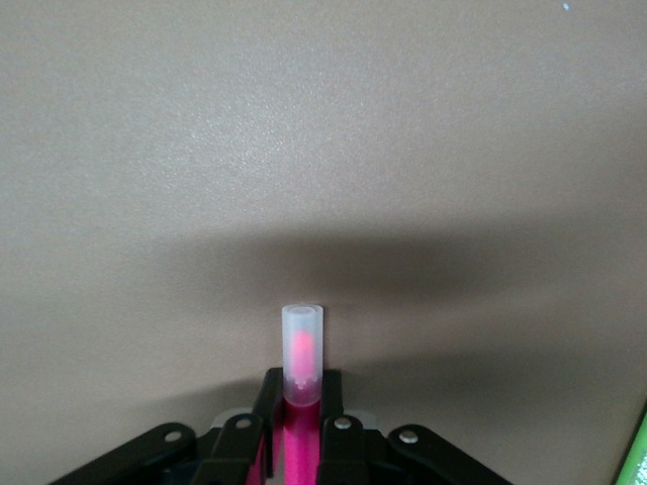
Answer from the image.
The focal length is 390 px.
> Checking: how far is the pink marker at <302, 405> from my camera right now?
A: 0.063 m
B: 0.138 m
B
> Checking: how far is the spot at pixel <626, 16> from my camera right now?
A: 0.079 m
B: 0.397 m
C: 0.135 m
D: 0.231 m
C
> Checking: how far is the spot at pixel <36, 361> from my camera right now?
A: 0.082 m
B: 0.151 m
B
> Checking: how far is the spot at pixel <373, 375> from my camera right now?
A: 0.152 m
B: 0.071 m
A
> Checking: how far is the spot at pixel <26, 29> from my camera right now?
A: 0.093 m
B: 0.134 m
B
